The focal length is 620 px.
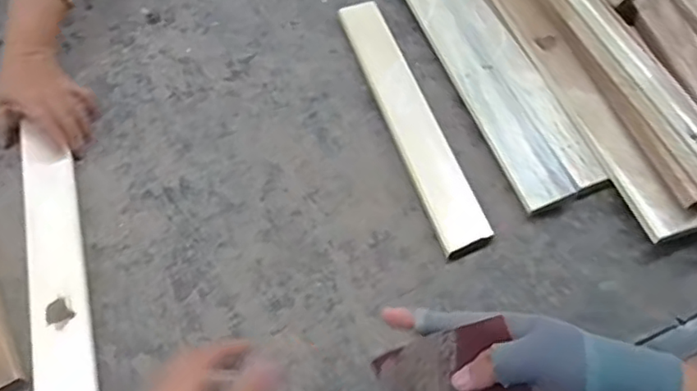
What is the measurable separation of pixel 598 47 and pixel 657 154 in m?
0.14

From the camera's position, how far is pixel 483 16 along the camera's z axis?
76.9cm

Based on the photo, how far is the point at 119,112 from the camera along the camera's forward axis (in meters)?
0.71

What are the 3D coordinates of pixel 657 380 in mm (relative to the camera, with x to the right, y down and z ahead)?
(190, 114, 404)

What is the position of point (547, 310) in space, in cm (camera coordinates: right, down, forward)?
(18.0, 10.4, 58.5)

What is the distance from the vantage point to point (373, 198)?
65.6 centimetres

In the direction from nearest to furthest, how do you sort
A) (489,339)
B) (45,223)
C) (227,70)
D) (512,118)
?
1. (489,339)
2. (45,223)
3. (512,118)
4. (227,70)

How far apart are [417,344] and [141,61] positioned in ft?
1.66

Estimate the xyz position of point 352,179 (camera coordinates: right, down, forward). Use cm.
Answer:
(0.4, -1.8, 66.5)

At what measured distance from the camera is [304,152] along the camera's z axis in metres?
0.68

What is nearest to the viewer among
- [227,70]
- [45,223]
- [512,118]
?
[45,223]

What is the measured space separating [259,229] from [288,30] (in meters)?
0.29

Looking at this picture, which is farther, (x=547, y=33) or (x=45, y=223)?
(x=547, y=33)

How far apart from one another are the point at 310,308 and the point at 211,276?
0.334 feet

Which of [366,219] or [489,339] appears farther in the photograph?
[366,219]

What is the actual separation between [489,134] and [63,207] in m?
0.45

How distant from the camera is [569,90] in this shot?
0.69 m

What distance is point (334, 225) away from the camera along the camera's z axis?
63.3cm

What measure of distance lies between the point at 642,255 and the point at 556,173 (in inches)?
4.26

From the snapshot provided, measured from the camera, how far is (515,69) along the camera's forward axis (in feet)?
2.36

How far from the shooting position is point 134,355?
1.830 feet

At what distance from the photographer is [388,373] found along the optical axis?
0.45m
